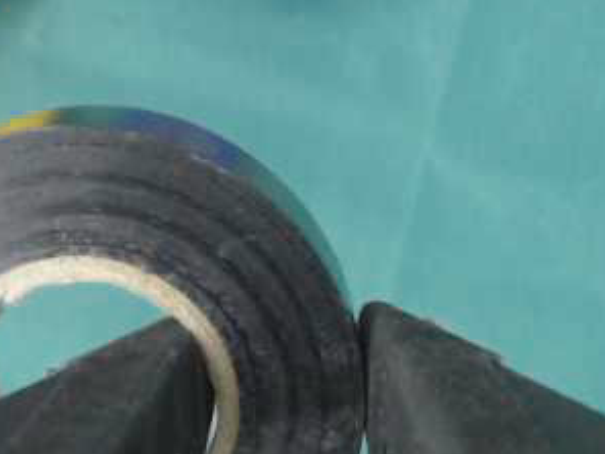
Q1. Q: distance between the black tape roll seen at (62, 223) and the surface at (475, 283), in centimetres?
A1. 22.7 cm

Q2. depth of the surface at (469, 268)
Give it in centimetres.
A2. 36.1 cm

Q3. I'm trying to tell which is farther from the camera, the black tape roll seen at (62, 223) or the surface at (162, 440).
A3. the black tape roll seen at (62, 223)

